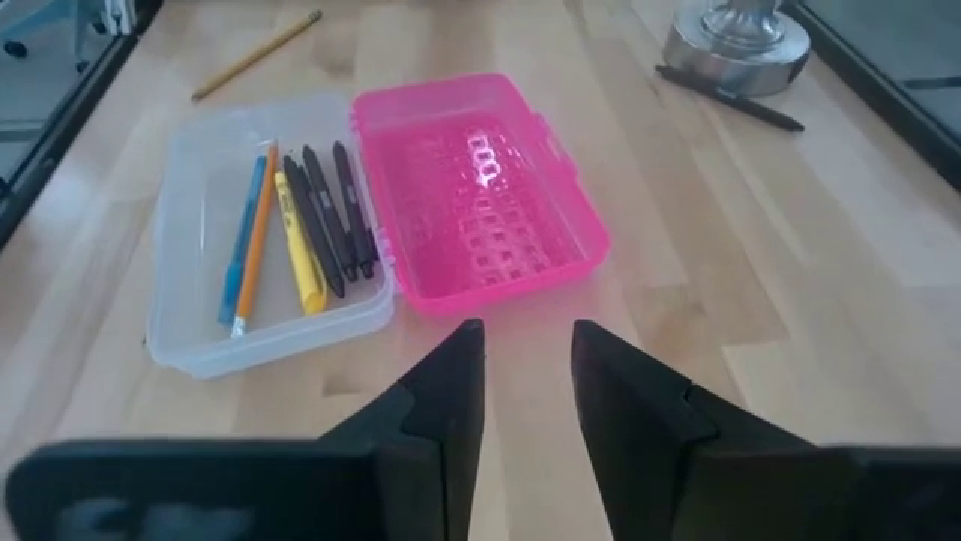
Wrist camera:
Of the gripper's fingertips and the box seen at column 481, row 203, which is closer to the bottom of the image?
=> the gripper's fingertips
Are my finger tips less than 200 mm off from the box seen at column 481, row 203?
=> no
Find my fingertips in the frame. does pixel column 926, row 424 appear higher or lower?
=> lower
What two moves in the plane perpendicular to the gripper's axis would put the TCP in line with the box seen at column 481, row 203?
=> left by 10 mm, then down by 25 mm
